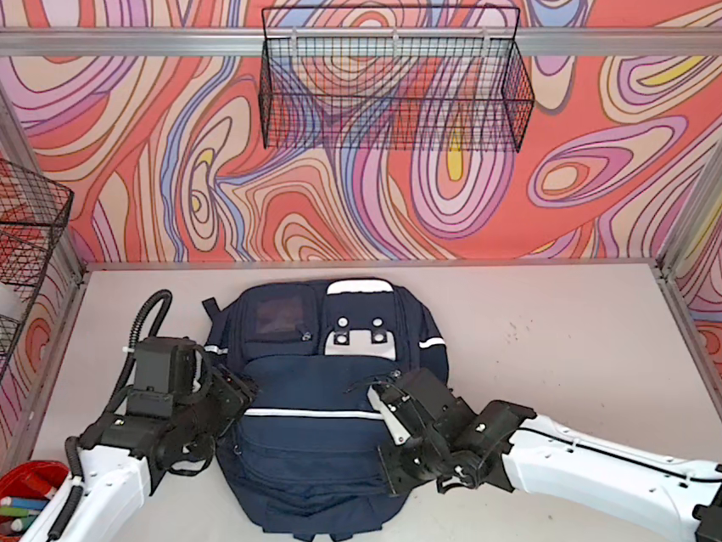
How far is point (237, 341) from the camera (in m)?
1.000
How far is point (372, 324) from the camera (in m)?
1.016
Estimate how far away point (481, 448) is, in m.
0.605
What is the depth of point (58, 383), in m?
1.058
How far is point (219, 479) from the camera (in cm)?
90.0
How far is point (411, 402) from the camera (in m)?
0.664
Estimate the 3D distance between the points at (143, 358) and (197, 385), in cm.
12.9
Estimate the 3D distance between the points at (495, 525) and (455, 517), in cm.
5.9
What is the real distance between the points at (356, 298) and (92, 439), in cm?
57.1
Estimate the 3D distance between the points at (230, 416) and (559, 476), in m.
0.388
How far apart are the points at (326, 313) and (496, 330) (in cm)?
32.3
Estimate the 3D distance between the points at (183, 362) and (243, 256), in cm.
62.7
